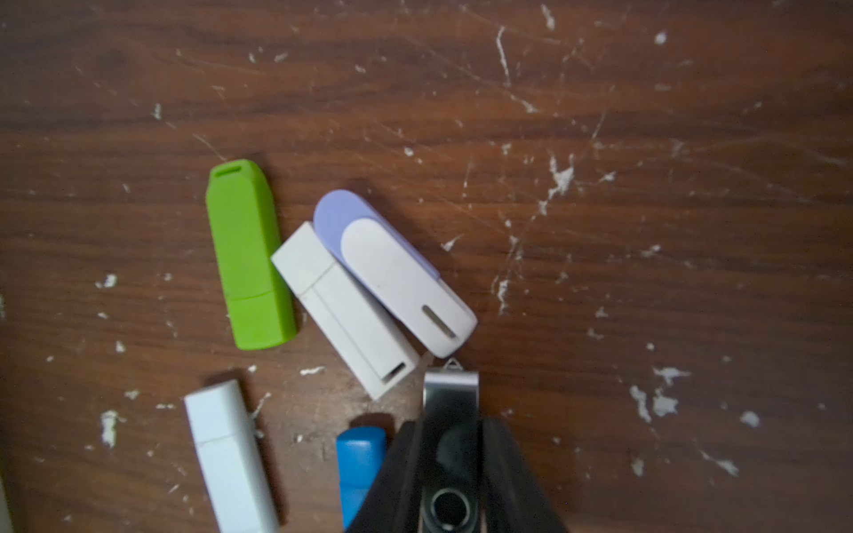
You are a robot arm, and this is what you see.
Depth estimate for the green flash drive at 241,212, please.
The depth is 10.2cm.
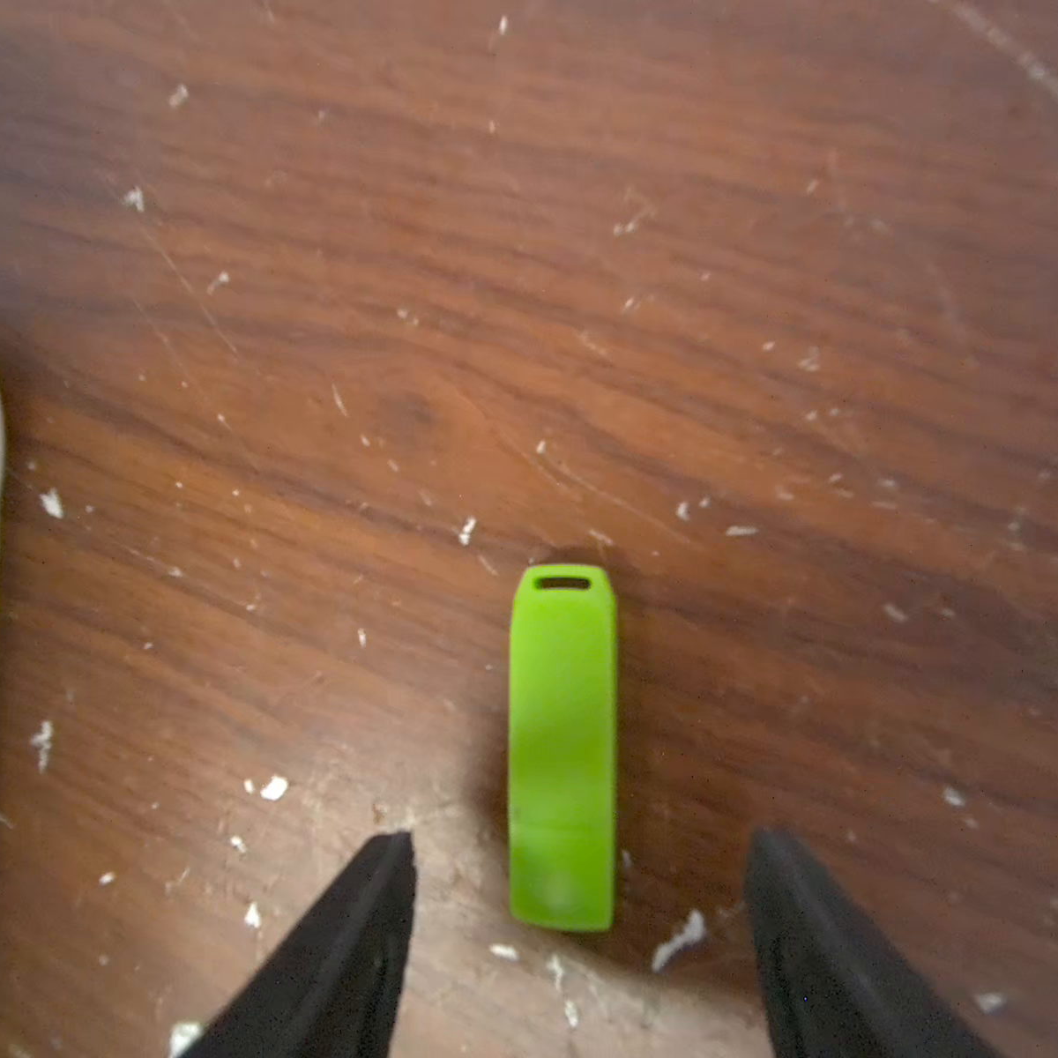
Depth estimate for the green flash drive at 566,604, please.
The depth is 10.4cm.
